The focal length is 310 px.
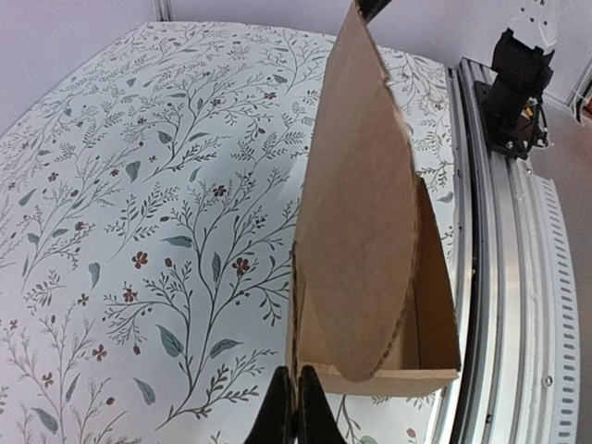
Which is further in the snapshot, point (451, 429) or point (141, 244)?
point (141, 244)

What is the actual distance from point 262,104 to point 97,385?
1.219ft

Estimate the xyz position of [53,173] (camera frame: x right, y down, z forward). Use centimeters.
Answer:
(-31.4, -5.7, 32.7)

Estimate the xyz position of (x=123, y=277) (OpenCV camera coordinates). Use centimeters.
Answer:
(-15.4, 5.5, 25.4)

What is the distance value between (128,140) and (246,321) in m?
0.281

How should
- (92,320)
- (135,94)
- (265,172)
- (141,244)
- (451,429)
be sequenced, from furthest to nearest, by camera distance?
(135,94)
(265,172)
(141,244)
(92,320)
(451,429)

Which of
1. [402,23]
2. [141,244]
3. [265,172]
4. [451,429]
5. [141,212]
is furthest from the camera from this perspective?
[402,23]

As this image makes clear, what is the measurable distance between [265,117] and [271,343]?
0.273 meters

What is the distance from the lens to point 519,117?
1.256 feet

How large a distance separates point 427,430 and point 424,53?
665 mm

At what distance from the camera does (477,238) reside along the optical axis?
302 mm

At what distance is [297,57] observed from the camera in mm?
489

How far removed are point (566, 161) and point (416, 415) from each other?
0.461 metres

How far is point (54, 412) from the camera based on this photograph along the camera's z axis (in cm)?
17.6

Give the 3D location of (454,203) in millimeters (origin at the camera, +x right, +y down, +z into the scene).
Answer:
(176, -15, 315)

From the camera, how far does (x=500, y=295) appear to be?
0.252m

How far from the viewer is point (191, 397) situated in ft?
0.658

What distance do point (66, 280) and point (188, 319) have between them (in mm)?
137

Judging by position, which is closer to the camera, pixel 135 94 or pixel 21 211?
pixel 21 211

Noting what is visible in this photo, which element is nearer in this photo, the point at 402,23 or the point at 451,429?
the point at 451,429

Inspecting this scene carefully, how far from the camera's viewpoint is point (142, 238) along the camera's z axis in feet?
0.914

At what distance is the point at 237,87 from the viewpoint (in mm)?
429

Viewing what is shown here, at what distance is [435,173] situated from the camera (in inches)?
13.40
